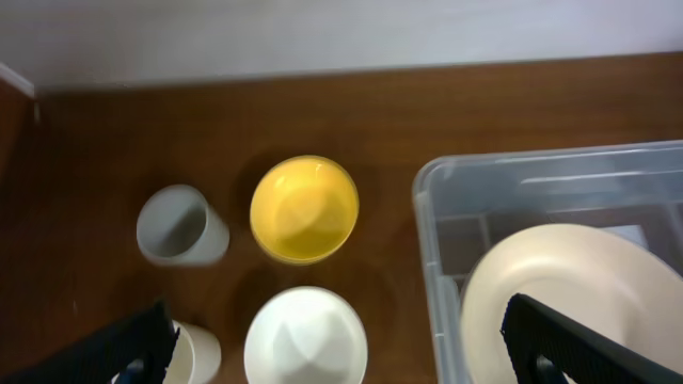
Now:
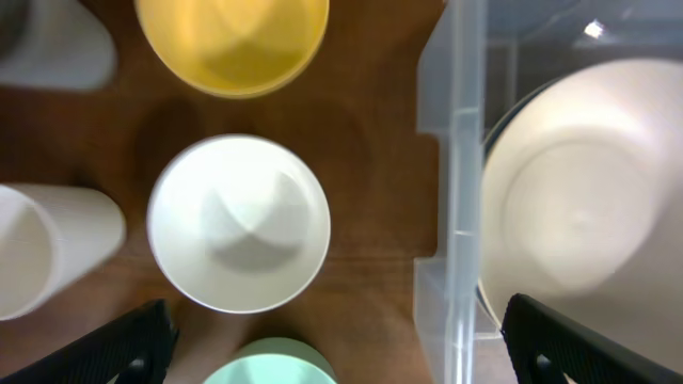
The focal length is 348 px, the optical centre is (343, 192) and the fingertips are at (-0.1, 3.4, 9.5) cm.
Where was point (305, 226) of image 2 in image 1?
[349, 355]
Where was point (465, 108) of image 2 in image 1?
[431, 262]
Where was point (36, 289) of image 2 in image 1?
out of view
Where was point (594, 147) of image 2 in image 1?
[554, 282]
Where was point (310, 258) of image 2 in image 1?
[352, 381]
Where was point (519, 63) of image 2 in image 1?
[488, 227]
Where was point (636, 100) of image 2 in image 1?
[566, 248]
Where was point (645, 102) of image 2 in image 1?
[573, 249]
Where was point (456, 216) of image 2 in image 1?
[434, 324]
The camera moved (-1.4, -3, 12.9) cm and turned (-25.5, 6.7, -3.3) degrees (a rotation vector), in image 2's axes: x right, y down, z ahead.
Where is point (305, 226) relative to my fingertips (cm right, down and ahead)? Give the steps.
In image 1: (349, 355)
Lens distortion: small
Without the rotation = (349, 355) rotated by (25.5, -6.7, 3.3) degrees = (305, 189)
Shift in y = 189 − 226 = -37 px
Pixels from centre = 189 − 192 = -3 px
Depth = (focal length × move down − pixels from centre × move ahead) ÷ shift = (348 × (-3) − (-3) × 12.9) ÷ (-37) = (-1044 − (-38.7)) ÷ (-37) = -1005.3 ÷ (-37) = 27.2 cm
Right of the camera = (x − centre x) × depth ÷ focal length = (305 − 343) × 27.2 ÷ 348 = -3.0 cm
Down from the camera = (y − centre y) × depth ÷ focal length = (226 − 192) × 27.2 ÷ 348 = 2.7 cm
From the fingertips = (right, down, depth) − fingertips = (-3.0, 2.7, 27.2) − (-0.1, 3.4, 9.5) = (-2.9, -0.7, 17.7) cm
If I closed now, would that point be between the fingertips? no
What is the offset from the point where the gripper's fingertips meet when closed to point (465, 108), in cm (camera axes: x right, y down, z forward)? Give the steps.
In image 1: (431, 262)
Lens distortion: small
Without the rotation = (431, 262) rotated by (25.5, -6.7, 3.3) degrees = (389, 108)
Shift in x = 389 − 465 = -76 px
Pixels from centre = 389 − 343 = 46 px
Depth = (focal length × move right − pixels from centre × move ahead) ÷ shift = (348 × (-1.4) − 46 × 12.9) ÷ (-76) = (-487.2 − 593.4) ÷ (-76) = -1080.6 ÷ (-76) = 14.2 cm
Right of the camera = (x − centre x) × depth ÷ focal length = (465 − 343) × 14.2 ÷ 348 = 5.0 cm
Down from the camera = (y − centre y) × depth ÷ focal length = (108 − 192) × 14.2 ÷ 348 = -3.4 cm
From the fingertips = (right, down, depth) − fingertips = (5.0, -3.4, 14.2) − (-0.1, 3.4, 9.5) = (5.1, -6.8, 4.7) cm
If I closed now, would that point be between the fingertips? no
